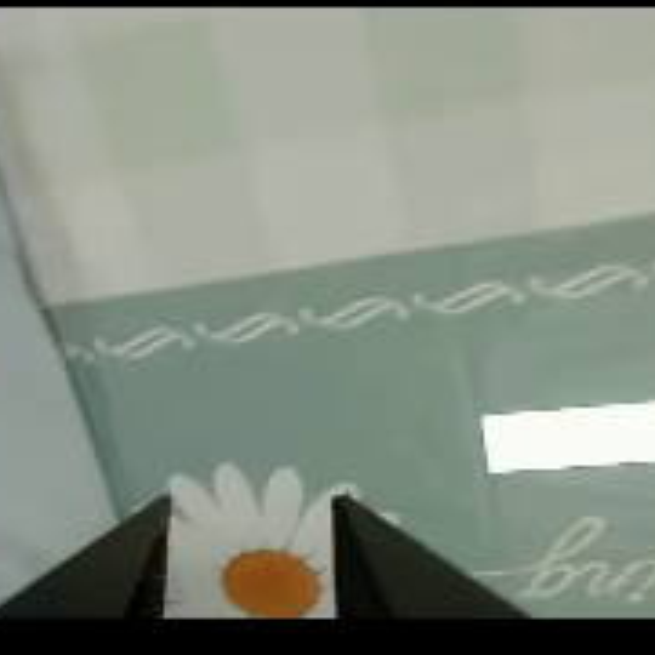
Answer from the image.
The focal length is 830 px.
Of point (x=413, y=551) and point (x=5, y=136), the one nearer the lens is point (x=413, y=551).
In camera coordinates, point (x=260, y=358) has a depth of 284 millimetres.
Point (x=238, y=103) has a depth from the camera of 244 millimetres.
Comparing point (x=493, y=402) with point (x=314, y=70), the object at greater depth is point (x=493, y=402).
The segment joining point (x=260, y=358) and point (x=413, y=551) has a length of 133 millimetres.
The scene depth at point (x=103, y=518) is 315 millimetres.
Point (x=5, y=136) and point (x=238, y=103) are 72 millimetres apart.
The real-world distance between point (x=493, y=402) and point (x=103, y=518) is approximately 153 millimetres.
